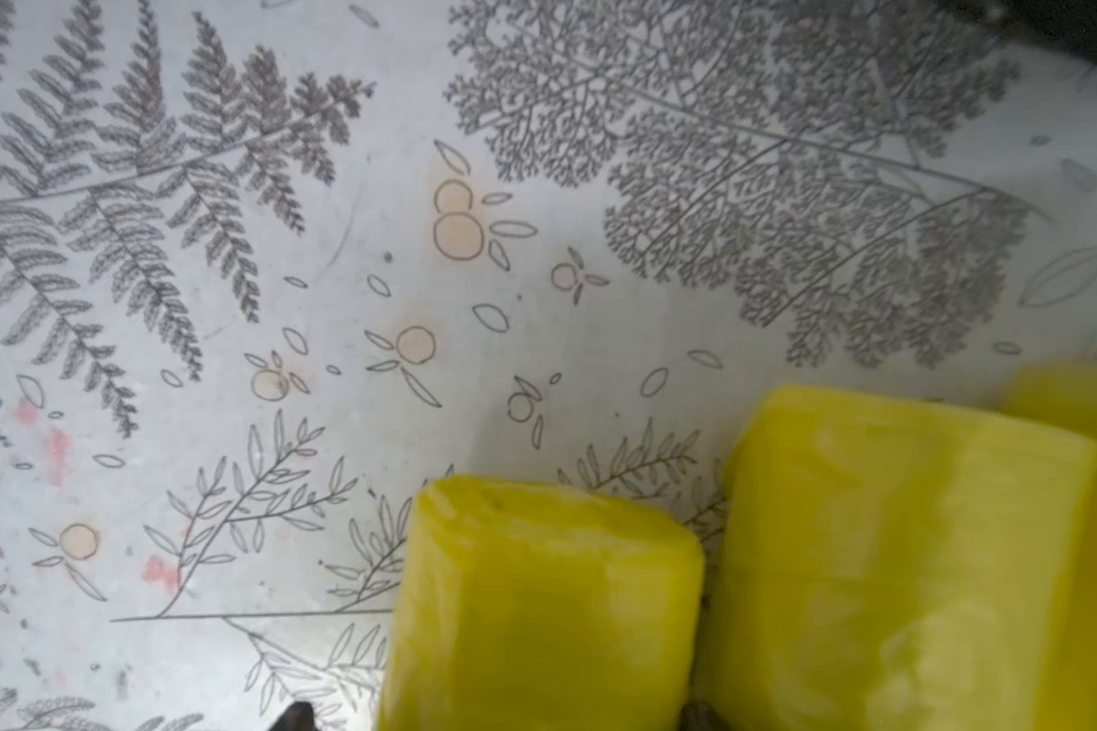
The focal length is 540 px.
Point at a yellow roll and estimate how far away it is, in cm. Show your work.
Location: (502, 682)
Edge pixels: (384, 686), (676, 724)
Span in the image = √((676 - 384)² + (724 - 686)²) = 294 px
Actual span ≈ 4.6 cm
Distance = focal length · actual span / span in the image = 540 · 4.6 / 294 = 8.4 cm
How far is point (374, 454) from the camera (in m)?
0.122
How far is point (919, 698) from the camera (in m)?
0.074
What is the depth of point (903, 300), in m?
0.118
